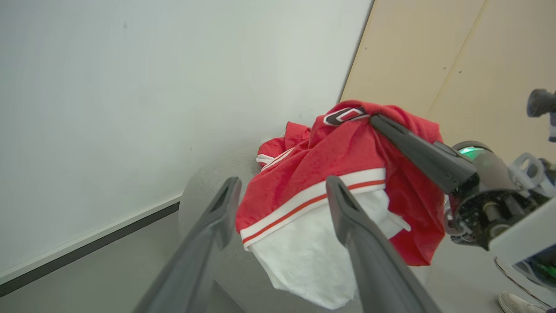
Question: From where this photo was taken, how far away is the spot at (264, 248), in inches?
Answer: 7.3 in.

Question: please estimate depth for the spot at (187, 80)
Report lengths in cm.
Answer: 62.3 cm.

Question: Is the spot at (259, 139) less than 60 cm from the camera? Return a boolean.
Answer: False

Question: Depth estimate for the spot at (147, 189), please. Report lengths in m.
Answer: 0.679 m.

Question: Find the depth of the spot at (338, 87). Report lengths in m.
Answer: 1.558 m.

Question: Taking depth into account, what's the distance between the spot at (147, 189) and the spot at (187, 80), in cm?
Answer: 36.9 cm.

